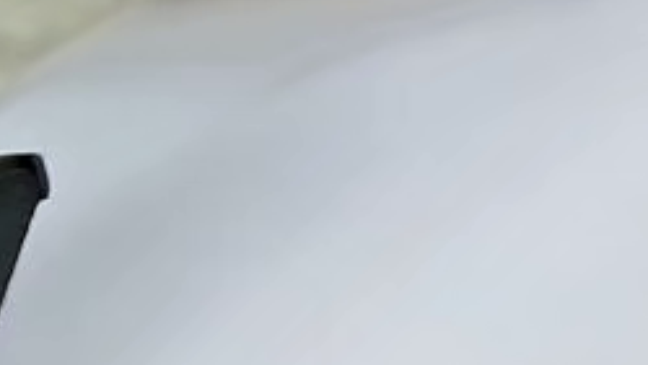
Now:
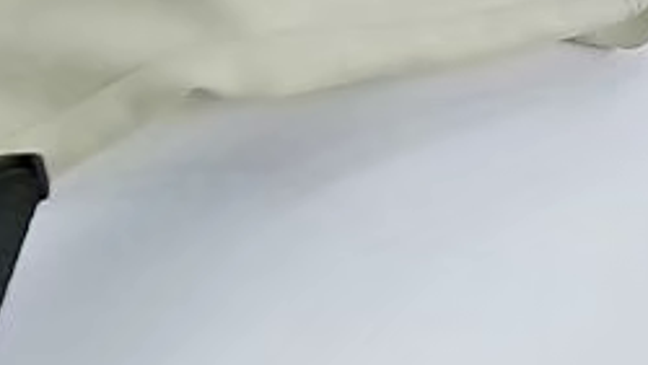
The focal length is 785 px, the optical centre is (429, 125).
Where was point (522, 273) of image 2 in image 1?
[498, 163]
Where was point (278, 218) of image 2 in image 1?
[259, 102]
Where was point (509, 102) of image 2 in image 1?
[485, 1]
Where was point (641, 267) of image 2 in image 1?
[615, 162]
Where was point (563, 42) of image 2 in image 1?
out of view
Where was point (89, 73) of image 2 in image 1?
out of view
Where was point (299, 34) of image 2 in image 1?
out of view
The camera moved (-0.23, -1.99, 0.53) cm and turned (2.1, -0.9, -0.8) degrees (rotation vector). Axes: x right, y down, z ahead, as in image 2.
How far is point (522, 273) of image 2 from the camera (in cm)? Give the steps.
Match in image 1: (498, 163)
Lens distortion: small
With the camera's turn undone = (498, 163) rotated by (-2.1, 0.9, 0.8) degrees = (510, 193)
Parallax in y = 193 - 273 = -80 px
Pixels from centre = 193 - 125 = 68 px
Depth = (focal length * move down - pixels from centre * move ahead) / parallax = (785 * (-1.99) - 68 * 0.53) / (-80) = (-1562.15 - 36.04) / (-80) = -1598.19 / (-80) = 20.0 cm
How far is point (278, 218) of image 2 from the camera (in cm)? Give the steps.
Match in image 1: (259, 102)
Lens distortion: small
With the camera's turn undone = (259, 102) rotated by (-2.1, 0.9, 0.8) degrees = (272, 129)
Parallax in y = 129 - 218 = -89 px
Pixels from centre = 129 - 125 = 4 px
Depth = (focal length * move down - pixels from centre * move ahead) / parallax = (785 * (-1.99) - 4 * 0.53) / (-89) = (-1562.15 - 2.12) / (-89) = -1564.27 / (-89) = 17.6 cm
